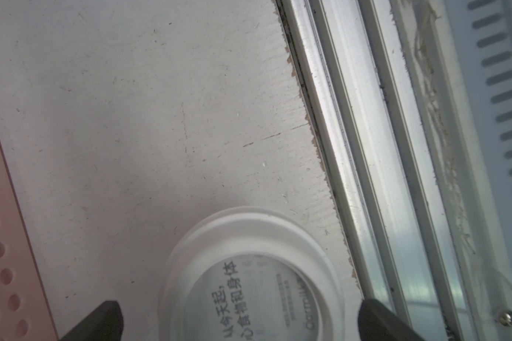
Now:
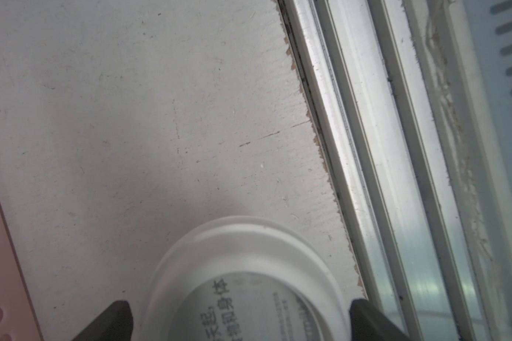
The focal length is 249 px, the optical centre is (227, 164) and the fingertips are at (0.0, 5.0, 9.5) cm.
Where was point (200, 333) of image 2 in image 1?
[211, 310]
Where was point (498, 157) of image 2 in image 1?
[480, 159]
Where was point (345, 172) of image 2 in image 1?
[340, 171]
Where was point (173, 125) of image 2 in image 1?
[181, 126]
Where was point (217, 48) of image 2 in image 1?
[223, 55]
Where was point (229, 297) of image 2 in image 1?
[237, 278]
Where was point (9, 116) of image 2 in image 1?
[27, 115]
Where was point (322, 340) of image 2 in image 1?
[319, 315]
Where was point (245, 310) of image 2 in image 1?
[251, 289]
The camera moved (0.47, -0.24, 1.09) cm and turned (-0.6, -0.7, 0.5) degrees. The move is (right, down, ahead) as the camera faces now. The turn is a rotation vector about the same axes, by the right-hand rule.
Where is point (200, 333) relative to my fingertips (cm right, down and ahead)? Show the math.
Match in image 1: (211, 310)
Lens distortion: small
Without the rotation = (211, 310) rotated by (0.6, 0.7, -0.5) degrees = (215, 307)
Disparity in y = 307 - 333 = -26 px
Pixels from centre = 307 - 164 = 143 px
Depth = (focal length * move down - pixels from centre * move ahead) / disparity = (249 * (-0.24) - 143 * 1.09) / (-26) = (-59.76 - 155.87) / (-26) = -215.63 / (-26) = 8.3 cm
Right of the camera ≈ -0.9 cm
Down from the camera ≈ 5.3 cm
From the fingertips = (right, down, depth) - fingertips = (-0.9, 5.3, 8.3) - (0.0, 5.0, 9.5) = (-0.9, 0.3, -1.2) cm
If I closed now, would that point be between the fingertips? yes
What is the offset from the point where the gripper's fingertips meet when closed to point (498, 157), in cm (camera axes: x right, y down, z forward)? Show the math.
Match in image 1: (480, 159)
Lens distortion: small
Without the rotation = (480, 159) rotated by (0.6, 0.7, -0.5) degrees = (486, 154)
Disparity in x = 486 - 498 = -12 px
Pixels from centre = 486 - 227 = 259 px
Depth = (focal length * move right - pixels from centre * move ahead) / disparity = (249 * 0.47 - 259 * 1.09) / (-12) = (117.03 - 282.31) / (-12) = -165.28 / (-12) = 13.8 cm
Right of the camera = (x - centre x) * depth / focal length = (498 - 227) * 13.8 / 249 = 15.0 cm
Down from the camera = (y - centre y) * depth / focal length = (157 - 164) * 13.8 / 249 = -0.4 cm
From the fingertips = (right, down, depth) - fingertips = (15.0, -0.4, 13.8) - (0.0, 5.0, 9.5) = (15.0, -5.4, 4.3) cm
If I closed now, would that point be between the fingertips? no
